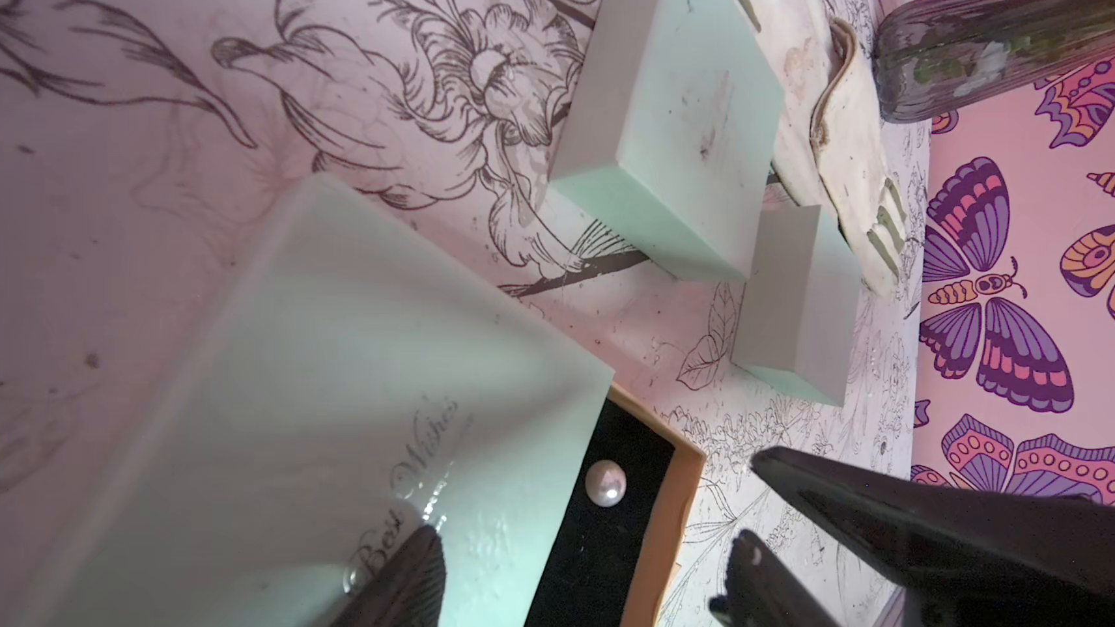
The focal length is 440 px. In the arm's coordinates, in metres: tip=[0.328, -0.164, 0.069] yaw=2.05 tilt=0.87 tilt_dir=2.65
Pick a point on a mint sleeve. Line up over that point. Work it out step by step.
Mint sleeve: at (288, 429)
Where the gripper would land: (522, 515)
Gap right in the picture ≈ -0.050 m
Gap up in the picture ≈ 0.030 m
Picture right, in the arm's axes = (cos(yaw), sin(yaw)) = (cos(2.05), sin(2.05)) = (-0.461, 0.887)
Picture up, in the arm's axes = (-sin(yaw), cos(yaw)) = (-0.887, -0.461)
Move = gap right × picture right + gap up × picture up = -0.050 × (-0.461, 0.887) + 0.030 × (-0.887, -0.461) = (-0.004, -0.058) m
New position = tip + move = (0.328, -0.164) + (-0.004, -0.058) = (0.324, -0.222) m
Length of the move = √((-0.004)² + (-0.058)²) = 0.058 m
Lined up to begin with (within 0.02 m)? 0.058 ≥ 0.02, so no
